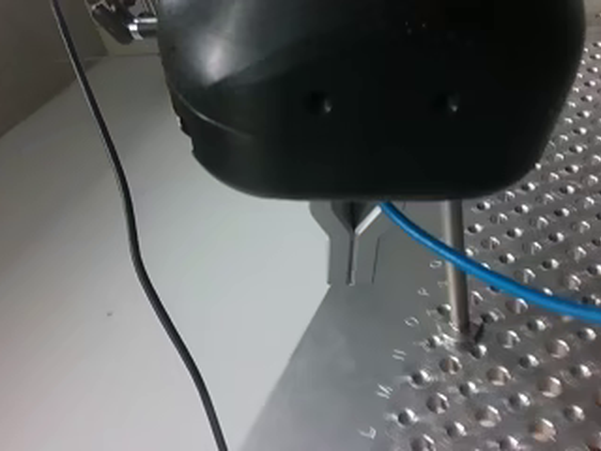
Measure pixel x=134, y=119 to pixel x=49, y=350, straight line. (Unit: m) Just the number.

1.17

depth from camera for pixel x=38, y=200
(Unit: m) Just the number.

1.91

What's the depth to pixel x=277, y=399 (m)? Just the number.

0.25

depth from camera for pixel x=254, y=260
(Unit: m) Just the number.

1.44

